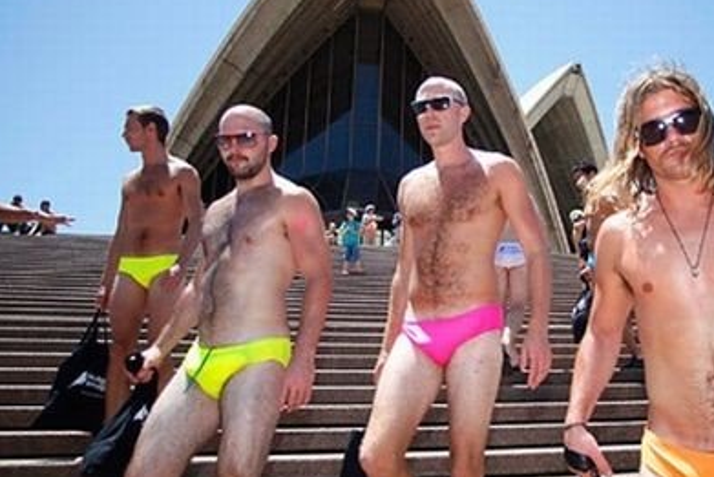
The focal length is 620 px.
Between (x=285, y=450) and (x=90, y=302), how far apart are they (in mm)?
4872

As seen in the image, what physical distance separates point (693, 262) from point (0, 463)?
12.3 feet

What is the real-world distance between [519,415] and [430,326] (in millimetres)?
2660

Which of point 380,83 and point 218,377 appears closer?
point 218,377

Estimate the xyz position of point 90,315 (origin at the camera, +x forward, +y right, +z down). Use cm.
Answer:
(737, -323, 93)

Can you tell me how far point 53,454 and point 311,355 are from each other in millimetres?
2396

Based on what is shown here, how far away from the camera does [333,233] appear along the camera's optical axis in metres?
19.9

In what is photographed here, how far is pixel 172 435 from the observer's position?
8.11 ft

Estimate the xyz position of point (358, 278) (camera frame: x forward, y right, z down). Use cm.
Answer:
(1109, 2, 72)

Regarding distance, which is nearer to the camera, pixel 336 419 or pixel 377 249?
pixel 336 419

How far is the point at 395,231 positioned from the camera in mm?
20762

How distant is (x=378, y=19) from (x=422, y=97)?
101 ft

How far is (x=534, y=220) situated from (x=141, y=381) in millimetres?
1874

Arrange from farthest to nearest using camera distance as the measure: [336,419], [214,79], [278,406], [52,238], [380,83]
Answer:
[380,83]
[214,79]
[52,238]
[336,419]
[278,406]

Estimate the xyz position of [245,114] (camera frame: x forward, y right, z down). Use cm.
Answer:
(285, -51, -57)

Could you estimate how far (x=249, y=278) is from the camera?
2706mm

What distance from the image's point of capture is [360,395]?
5.25 metres

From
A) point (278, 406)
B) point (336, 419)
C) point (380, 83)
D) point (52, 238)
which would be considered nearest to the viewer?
point (278, 406)

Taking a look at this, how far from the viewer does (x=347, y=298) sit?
913cm

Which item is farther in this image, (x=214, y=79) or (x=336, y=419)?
(x=214, y=79)

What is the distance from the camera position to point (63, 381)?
12.6ft

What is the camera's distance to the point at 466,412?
8.31ft

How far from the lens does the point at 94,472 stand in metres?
2.60
